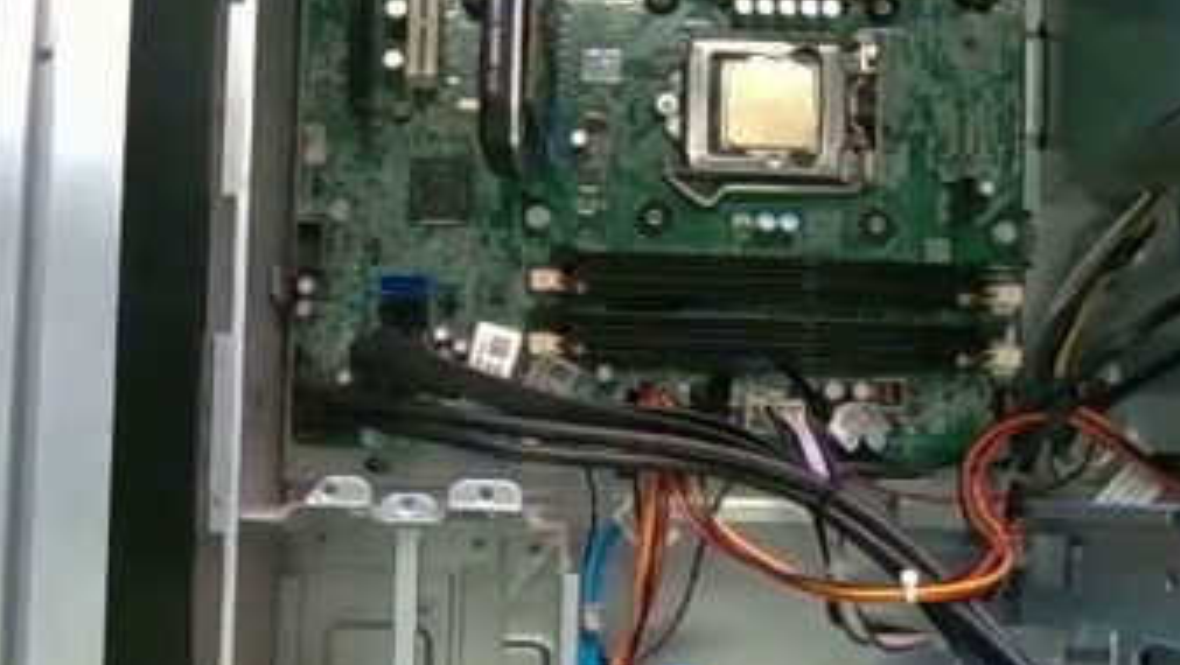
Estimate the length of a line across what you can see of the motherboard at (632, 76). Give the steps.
Actual size ~ 24.1 cm
Opposite edges: (307, 61), (1024, 95)
Apparent size = sqrt((1024 - 307)**2 + (95 - 61)**2) = 718 px
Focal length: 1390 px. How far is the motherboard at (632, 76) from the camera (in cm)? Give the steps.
Depth = focal length * actual size / apparent size = 1390 * 24.1 / 718 = 46.7 cm
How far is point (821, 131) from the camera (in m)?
0.461
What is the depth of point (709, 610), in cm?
47.5
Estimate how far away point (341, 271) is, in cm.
45.9
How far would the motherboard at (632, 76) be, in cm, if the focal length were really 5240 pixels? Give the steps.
Depth = focal length * actual size / apparent size = 5240 * 24.1 / 718 = 175.9 cm
